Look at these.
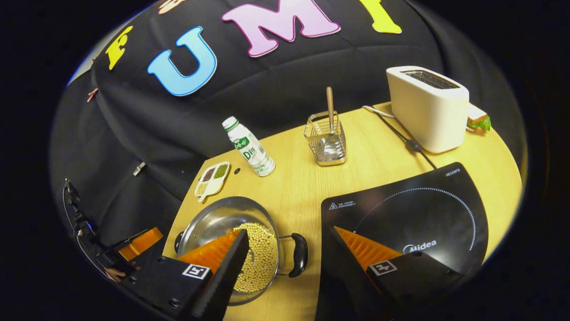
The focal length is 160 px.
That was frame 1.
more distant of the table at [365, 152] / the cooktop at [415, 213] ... table
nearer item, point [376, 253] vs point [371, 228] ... point [376, 253]
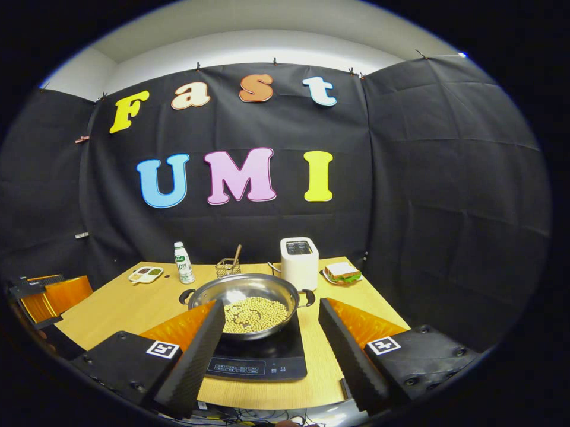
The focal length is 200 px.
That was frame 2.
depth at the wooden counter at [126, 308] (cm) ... 43.3
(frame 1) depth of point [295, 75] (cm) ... 55.1
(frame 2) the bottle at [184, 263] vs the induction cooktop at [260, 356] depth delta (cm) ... 38.7
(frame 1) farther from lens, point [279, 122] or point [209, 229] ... point [279, 122]
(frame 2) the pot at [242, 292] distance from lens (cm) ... 53.7
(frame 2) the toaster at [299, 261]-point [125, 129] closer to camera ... toaster at [299, 261]
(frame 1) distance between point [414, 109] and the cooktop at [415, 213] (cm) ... 25.3
